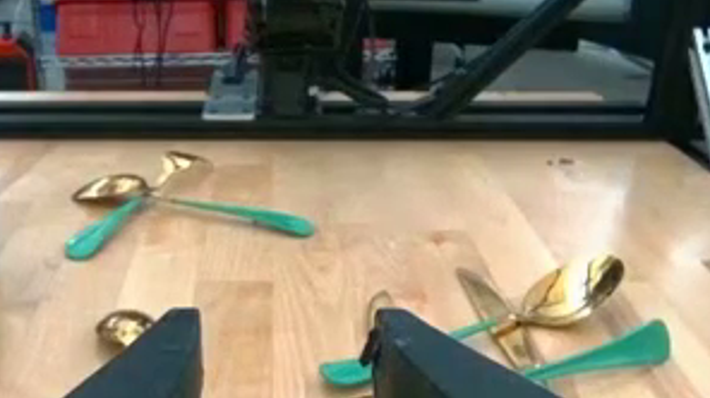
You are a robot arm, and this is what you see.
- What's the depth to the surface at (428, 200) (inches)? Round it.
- 24in
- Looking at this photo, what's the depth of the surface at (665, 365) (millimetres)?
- 434mm
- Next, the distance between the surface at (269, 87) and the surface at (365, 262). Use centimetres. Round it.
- 28cm
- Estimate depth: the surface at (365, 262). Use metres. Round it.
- 0.52m
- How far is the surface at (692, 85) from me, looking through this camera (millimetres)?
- 783mm
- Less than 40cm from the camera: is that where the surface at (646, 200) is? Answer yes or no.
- no
